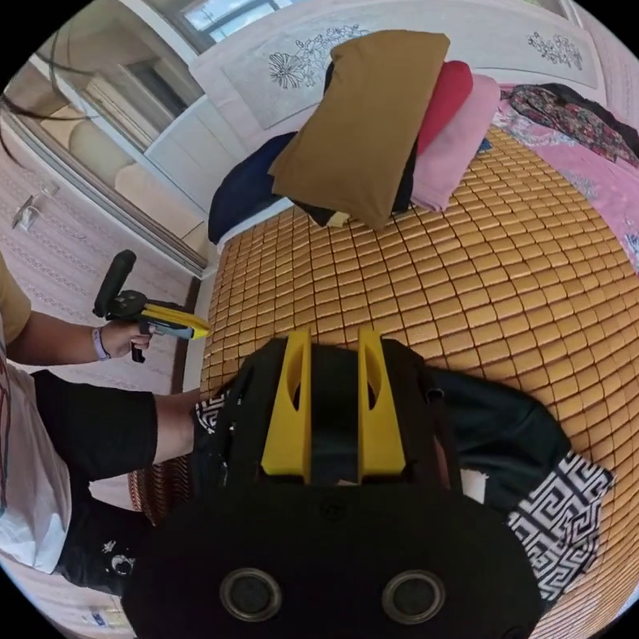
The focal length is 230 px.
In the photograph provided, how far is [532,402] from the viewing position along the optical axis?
0.525 ft

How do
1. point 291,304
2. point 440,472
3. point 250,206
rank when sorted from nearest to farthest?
point 440,472, point 291,304, point 250,206

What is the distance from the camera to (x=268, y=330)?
363mm

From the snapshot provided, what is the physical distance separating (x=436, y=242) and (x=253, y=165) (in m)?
0.441

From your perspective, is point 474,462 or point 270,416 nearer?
point 270,416

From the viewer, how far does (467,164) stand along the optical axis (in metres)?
0.268

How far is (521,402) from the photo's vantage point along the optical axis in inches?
6.51

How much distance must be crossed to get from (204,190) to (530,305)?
4.656 ft

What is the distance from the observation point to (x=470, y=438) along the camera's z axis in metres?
0.179

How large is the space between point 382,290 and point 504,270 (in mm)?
170

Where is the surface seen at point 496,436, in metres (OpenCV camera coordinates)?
(0.180, 0.118, 0.167)

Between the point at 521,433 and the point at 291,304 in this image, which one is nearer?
the point at 521,433

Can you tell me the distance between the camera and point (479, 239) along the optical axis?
263 mm

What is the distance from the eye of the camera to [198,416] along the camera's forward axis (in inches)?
14.20

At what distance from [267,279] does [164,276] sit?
4.651ft

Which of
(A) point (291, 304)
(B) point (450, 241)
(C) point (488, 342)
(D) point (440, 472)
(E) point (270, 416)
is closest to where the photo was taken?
(D) point (440, 472)

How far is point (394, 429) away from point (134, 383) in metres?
1.488

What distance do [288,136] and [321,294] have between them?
1.373 ft

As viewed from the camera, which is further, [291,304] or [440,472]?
[291,304]

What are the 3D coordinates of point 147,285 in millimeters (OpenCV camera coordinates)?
(-1147, -239, 1273)

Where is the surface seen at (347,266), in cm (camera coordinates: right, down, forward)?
(4.3, -8.2, 34.5)

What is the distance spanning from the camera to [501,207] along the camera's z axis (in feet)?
0.862

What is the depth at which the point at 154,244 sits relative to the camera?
1322mm
